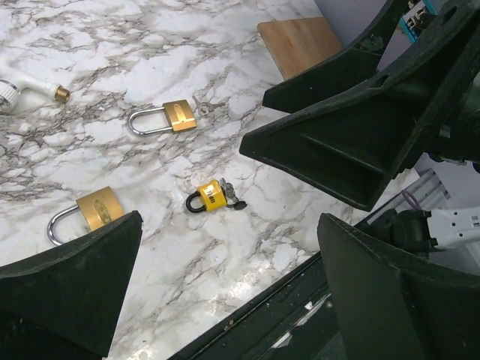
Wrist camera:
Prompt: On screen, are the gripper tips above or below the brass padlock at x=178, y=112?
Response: The gripper tips appear below the brass padlock at x=178, y=112 in the picture.

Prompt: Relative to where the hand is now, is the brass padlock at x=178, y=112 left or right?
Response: Left, that's it.

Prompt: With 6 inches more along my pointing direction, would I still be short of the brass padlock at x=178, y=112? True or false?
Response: True.

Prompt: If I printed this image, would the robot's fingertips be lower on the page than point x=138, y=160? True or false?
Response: True.

